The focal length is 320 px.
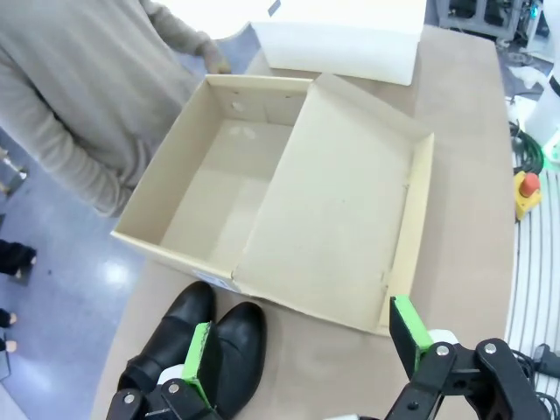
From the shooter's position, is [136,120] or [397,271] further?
[136,120]

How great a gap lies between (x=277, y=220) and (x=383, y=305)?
0.631ft

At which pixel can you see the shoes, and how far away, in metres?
(239, 346), 0.401 metres

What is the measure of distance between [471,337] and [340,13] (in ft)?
2.480

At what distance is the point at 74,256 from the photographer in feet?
5.533

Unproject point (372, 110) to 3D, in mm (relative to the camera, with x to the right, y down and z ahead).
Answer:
(141, -190, 481)

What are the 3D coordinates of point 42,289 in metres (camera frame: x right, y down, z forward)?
(-1.629, 0.417, 1.644)

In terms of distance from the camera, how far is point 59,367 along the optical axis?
1.398m

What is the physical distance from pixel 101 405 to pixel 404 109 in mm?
790

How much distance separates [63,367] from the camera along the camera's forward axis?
4.575ft

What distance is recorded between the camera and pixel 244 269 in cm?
36.2

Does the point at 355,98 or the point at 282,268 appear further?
the point at 355,98

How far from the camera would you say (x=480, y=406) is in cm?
8.2

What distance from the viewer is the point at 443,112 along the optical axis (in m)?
0.548

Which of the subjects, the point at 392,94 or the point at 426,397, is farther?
the point at 392,94

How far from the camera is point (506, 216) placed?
438mm

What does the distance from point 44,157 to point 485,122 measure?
83.0 cm

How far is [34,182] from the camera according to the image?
7.014ft
